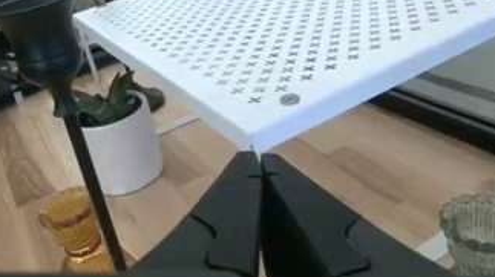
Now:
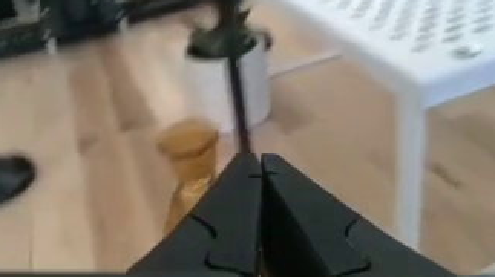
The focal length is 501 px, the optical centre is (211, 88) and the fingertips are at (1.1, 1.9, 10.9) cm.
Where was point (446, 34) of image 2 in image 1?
[277, 84]
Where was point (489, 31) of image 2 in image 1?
[312, 78]
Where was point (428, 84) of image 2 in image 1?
[256, 132]
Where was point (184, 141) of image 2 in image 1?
[64, 210]
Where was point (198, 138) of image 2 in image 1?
[77, 206]
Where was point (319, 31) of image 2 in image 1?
[177, 90]
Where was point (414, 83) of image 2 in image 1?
[244, 132]
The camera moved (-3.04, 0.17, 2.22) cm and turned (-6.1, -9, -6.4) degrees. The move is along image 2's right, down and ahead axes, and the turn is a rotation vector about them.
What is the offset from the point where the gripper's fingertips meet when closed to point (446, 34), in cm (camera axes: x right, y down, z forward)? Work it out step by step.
Same point in image 1: (277, 84)
Lens distortion: small
Without the rotation = (277, 84) rotated by (6.1, 9, 6.4) degrees = (363, 42)
Parallax in x = 363 - 446 = -83 px
Pixels from centre = 363 - 211 = 152 px
Depth = (focal length * move right - pixels from centre * move ahead) / parallax = (501 * (-3.04) - 152 * 2.22) / (-83) = (-1523.04 - 337.44) / (-83) = -1860.48 / (-83) = 22.4 cm
Right of the camera = (x - centre x) * depth / focal length = (446 - 211) * 22.4 / 501 = 10.5 cm
Down from the camera = (y - centre y) * depth / focal length = (34 - 88) * 22.4 / 501 = -2.4 cm
Offset = (right, down, depth) - fingertips = (10.5, -2.4, 22.4) - (1.1, 1.9, 10.9) = (9.4, -4.3, 11.5) cm
Would the fingertips close on that exact spot? no
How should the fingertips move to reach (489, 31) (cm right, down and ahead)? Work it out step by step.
Same point in image 1: (312, 78)
Lens distortion: small
Without the rotation = (312, 78) rotated by (6.1, 9, 6.4) degrees = (402, 39)
Parallax in x = 402 - 489 = -87 px
Pixels from centre = 402 - 211 = 191 px
Depth = (focal length * move right - pixels from centre * move ahead) / parallax = (501 * (-3.04) - 191 * 2.22) / (-87) = (-1523.04 - 424.02) / (-87) = -1947.06 / (-87) = 22.4 cm
Right of the camera = (x - centre x) * depth / focal length = (489 - 211) * 22.4 / 501 = 12.4 cm
Down from the camera = (y - centre y) * depth / focal length = (31 - 88) * 22.4 / 501 = -2.5 cm
Offset = (right, down, depth) - fingertips = (12.4, -2.5, 22.4) - (1.1, 1.9, 10.9) = (11.3, -4.4, 11.5) cm
Would the fingertips close on that exact spot? no
